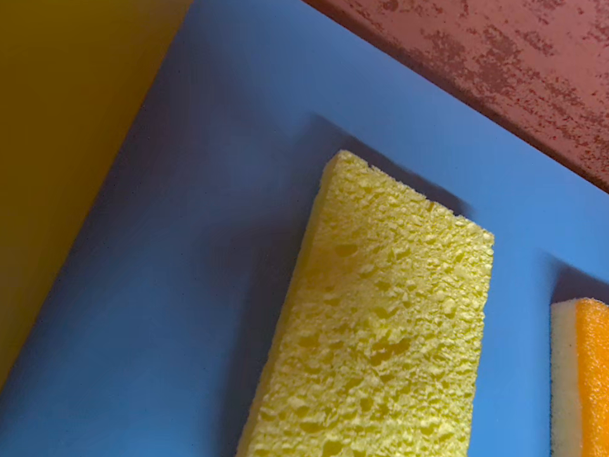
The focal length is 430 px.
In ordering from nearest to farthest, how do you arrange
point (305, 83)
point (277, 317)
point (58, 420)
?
1. point (58, 420)
2. point (277, 317)
3. point (305, 83)

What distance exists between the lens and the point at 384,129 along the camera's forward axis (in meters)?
0.191

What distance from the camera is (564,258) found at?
0.206 meters

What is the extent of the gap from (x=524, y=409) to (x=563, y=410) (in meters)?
0.017

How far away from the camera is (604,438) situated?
15.5 centimetres

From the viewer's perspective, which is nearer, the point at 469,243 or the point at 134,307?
the point at 134,307

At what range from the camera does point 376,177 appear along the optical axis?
16.1cm

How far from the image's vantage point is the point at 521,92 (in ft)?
0.909

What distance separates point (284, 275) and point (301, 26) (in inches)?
4.07

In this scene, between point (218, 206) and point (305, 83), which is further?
point (305, 83)

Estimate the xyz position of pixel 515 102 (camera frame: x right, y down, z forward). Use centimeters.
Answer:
(14.8, -8.2, 28.7)

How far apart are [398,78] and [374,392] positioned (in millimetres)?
136

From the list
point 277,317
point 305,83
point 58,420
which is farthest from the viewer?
point 305,83

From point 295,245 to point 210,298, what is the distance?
3.5 centimetres

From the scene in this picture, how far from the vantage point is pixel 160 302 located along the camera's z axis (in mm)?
141

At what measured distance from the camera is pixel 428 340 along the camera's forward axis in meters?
0.148

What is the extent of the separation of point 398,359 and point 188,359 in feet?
0.223

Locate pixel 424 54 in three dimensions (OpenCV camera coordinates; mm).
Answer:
(82, -109, 286)

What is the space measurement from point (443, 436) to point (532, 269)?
0.325 feet

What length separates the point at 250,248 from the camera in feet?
0.507

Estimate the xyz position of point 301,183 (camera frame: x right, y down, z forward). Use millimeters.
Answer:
(0, -16, 169)

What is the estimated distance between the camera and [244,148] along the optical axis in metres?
0.166

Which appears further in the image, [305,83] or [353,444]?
[305,83]
